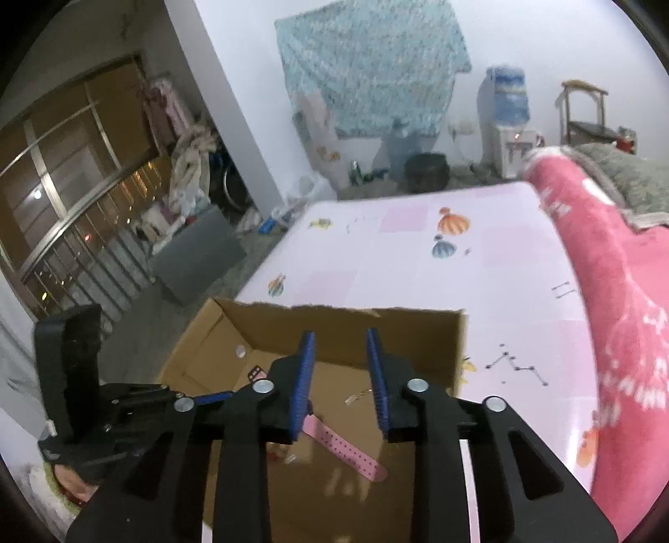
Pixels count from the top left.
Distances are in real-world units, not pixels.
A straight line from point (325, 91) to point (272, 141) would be 54.6 cm long.
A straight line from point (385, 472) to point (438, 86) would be 184.1 cm long.
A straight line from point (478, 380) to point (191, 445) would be 26.6 cm long.
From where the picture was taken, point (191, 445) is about 4.7 cm away.
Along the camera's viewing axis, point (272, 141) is 151.0 cm out.
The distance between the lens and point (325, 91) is 149.7 cm.
